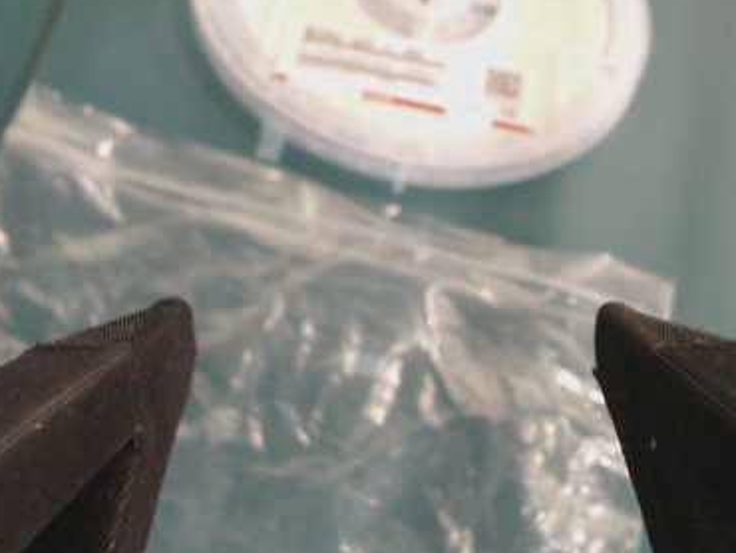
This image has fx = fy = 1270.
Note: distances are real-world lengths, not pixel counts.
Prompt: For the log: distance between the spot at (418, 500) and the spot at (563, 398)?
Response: 2.3 inches

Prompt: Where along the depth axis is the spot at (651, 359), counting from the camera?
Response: 5.1 inches

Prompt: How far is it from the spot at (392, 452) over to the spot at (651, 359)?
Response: 9.3 inches

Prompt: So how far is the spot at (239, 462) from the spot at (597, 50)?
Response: 8.1 inches

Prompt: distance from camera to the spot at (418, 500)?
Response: 13.9 inches

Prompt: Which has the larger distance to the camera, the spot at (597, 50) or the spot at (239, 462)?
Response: The spot at (597, 50)

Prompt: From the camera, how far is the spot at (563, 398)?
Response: 14.9 inches

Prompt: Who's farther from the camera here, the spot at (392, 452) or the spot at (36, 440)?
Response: The spot at (392, 452)

